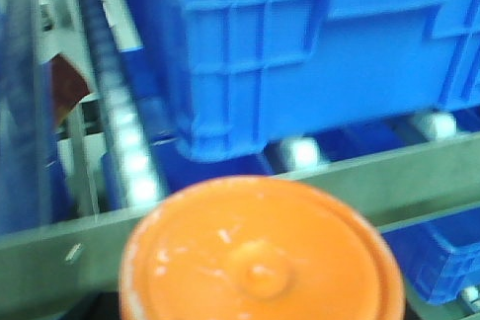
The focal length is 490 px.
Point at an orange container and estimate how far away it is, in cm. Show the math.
Location: (262, 291)
Endpoints: (121, 308), (403, 308)
Apparent size = 403 - 121 = 282 px
Physical size: about 4.6 cm
Distance = focal length * physical size / apparent size = 490 * 4.6 / 282 = 8.0 cm
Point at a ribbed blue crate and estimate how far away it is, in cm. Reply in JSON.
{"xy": [269, 54], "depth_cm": 38.5}
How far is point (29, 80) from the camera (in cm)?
51.0
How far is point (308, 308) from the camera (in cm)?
7.8
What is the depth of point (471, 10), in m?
0.42
